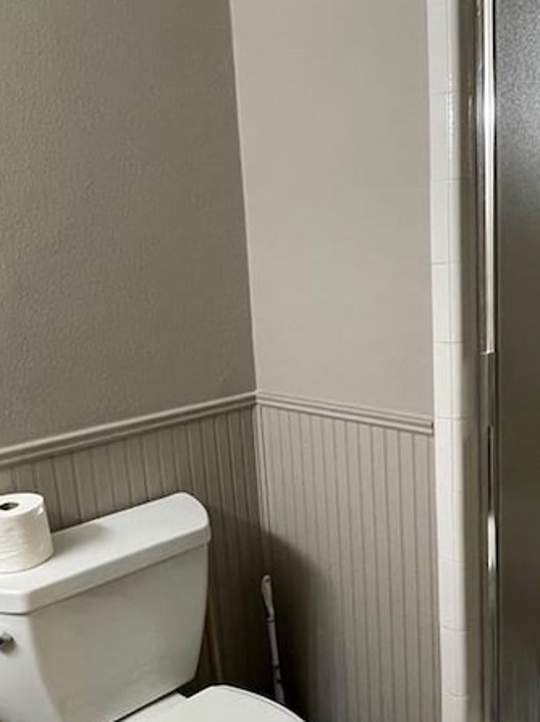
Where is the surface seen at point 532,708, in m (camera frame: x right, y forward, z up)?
(0.53, 1.41, -0.70)

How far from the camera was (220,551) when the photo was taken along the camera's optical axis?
72.3 inches

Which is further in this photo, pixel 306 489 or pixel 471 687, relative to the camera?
pixel 306 489

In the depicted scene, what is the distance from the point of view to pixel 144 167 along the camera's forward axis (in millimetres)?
1639

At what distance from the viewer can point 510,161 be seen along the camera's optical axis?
1300 millimetres

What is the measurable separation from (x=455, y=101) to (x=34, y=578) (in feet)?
3.69

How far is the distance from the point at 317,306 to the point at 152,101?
1.83 feet

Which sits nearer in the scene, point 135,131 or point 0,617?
point 0,617

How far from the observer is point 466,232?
1.33 metres

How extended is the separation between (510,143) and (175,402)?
2.99 feet

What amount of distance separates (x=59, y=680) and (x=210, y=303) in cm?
86

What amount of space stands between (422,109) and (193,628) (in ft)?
3.73

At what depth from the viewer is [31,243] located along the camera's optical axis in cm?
150

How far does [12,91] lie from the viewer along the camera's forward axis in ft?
4.80

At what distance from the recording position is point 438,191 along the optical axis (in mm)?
1341

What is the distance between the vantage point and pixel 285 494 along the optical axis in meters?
1.84

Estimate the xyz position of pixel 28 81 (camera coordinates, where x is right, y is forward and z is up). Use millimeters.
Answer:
(-448, 1480, 522)

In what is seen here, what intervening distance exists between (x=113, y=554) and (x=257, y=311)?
0.68 m

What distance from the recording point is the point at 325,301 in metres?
1.64

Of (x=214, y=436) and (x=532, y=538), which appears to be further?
(x=214, y=436)

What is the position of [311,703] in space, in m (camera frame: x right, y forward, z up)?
(0.11, 1.89, -0.90)
